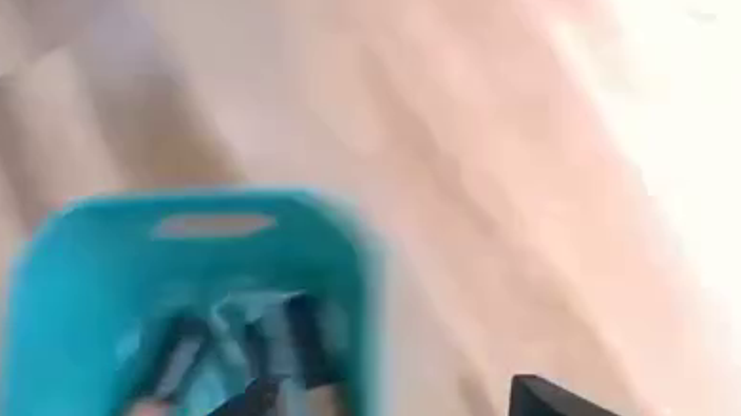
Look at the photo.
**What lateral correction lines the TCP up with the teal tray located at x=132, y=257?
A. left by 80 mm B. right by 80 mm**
A.

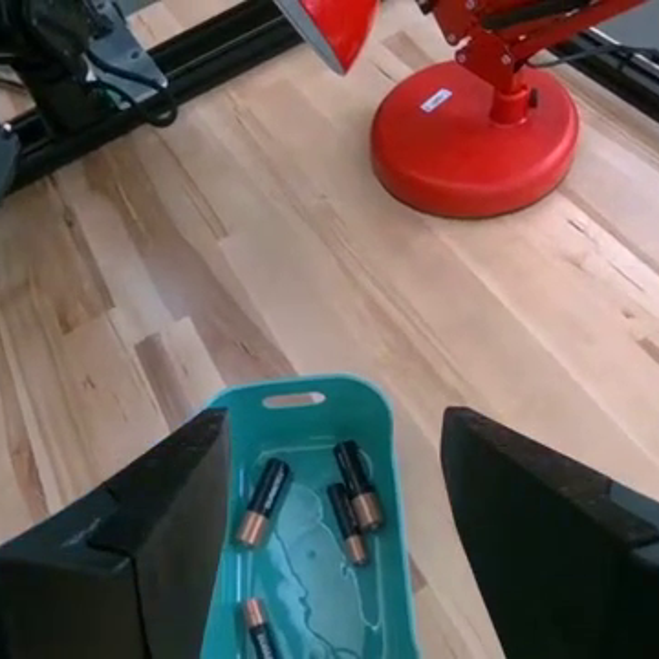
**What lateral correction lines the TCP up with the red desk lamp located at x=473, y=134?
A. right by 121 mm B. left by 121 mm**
A.

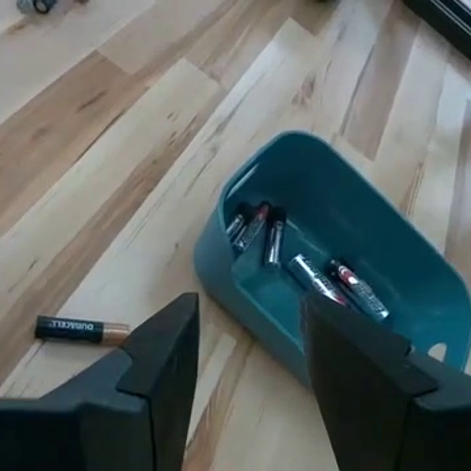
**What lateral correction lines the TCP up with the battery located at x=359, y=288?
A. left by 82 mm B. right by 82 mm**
B.

